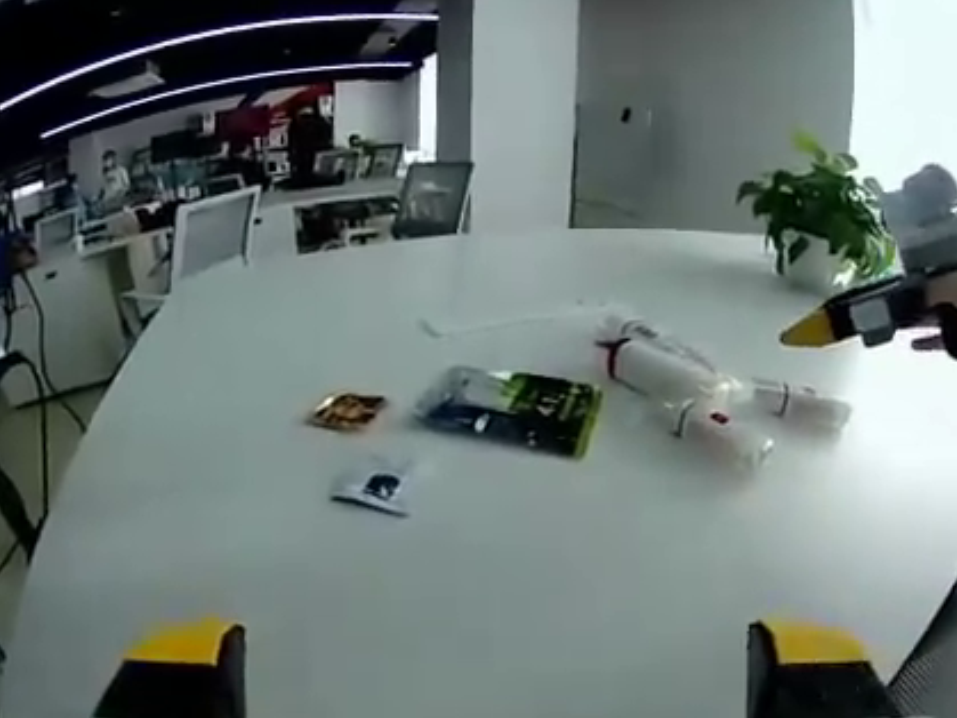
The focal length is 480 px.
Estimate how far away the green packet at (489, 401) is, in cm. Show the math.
Actual span ≈ 16.3 cm
Edge pixels: (429, 389), (595, 423)
Span in pixels = √((595 - 429)² + (423 - 389)²) = 169 px
Distance = focal length × actual span / span in pixels = 480 × 16.3 / 169 = 46.3 cm
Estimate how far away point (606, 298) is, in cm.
73.4
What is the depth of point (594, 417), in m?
0.432
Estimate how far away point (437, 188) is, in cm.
209.8
